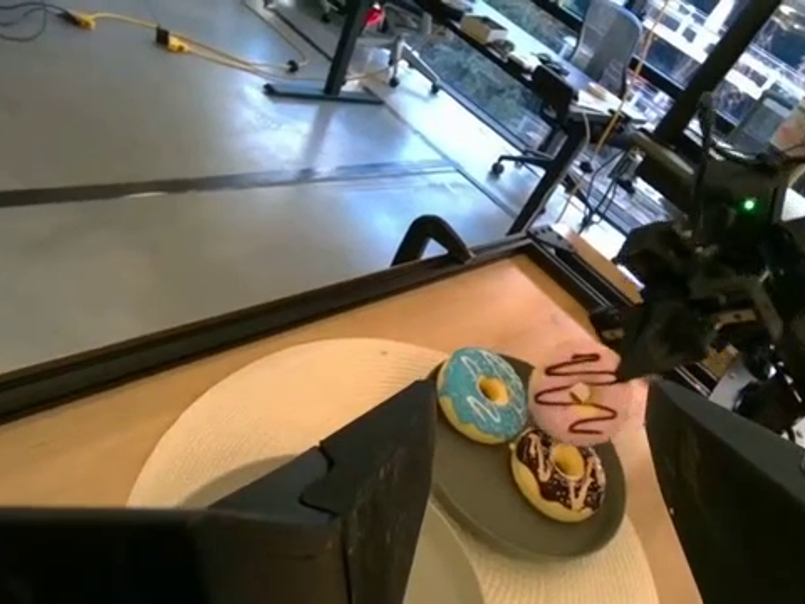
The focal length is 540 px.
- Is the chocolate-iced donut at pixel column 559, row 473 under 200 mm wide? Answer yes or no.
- yes
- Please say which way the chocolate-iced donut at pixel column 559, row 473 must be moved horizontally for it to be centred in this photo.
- left
